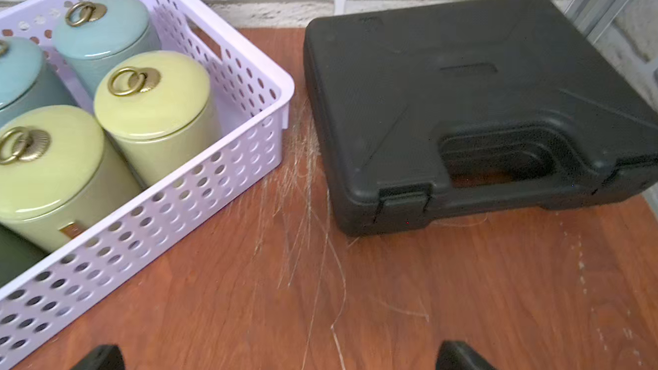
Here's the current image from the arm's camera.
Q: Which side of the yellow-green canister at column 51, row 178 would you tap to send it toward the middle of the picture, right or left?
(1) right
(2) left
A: (2)
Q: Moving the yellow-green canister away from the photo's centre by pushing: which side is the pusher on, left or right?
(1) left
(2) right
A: (2)
